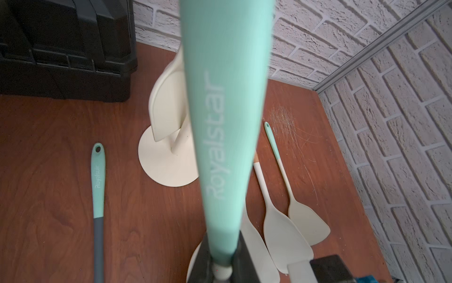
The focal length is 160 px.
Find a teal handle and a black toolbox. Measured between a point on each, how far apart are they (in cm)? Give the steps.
Teal handle: pixel (267, 127), depth ~ 47.3 cm
Black toolbox: pixel (68, 48), depth ~ 19.4 cm
Offset across the image ~ 32.9 cm
Depth offset = 47.3 - 19.4 = 27.9 cm
Total distance = sqrt(offset across the image**2 + depth offset**2) = sqrt(32.9**2 + 27.9**2) = 43.1 cm
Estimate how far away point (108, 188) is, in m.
0.267
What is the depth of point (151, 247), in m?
0.265
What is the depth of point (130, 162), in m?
0.294
